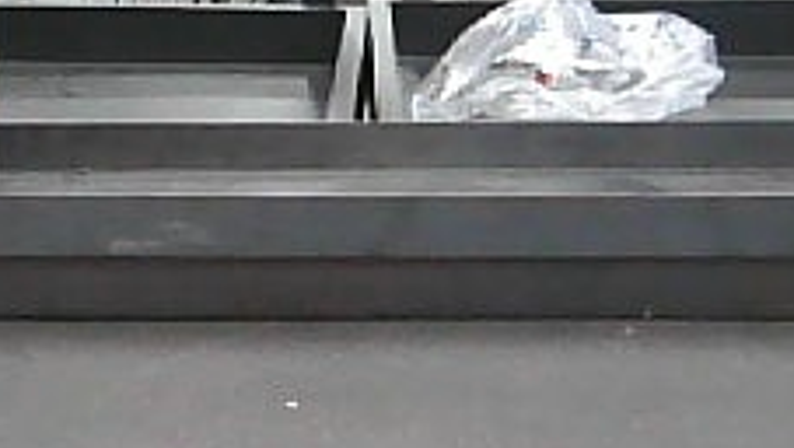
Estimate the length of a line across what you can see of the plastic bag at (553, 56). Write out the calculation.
Physical size ≈ 24.5 cm
Edges: (445, 56), (715, 56)
Size in pixels = 715 - 445 = 270 px
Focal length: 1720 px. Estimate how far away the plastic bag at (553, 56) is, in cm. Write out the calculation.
Distance from the camera = focal length × physical size / size in pixels = 1720 × 24.5 / 270 = 156.1 cm
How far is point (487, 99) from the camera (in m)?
1.551
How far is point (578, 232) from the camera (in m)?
0.934
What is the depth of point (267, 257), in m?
0.943
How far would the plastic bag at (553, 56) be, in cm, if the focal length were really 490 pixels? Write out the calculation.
Distance from the camera = focal length × physical size / size in pixels = 490 × 24.5 / 270 = 44.5 cm
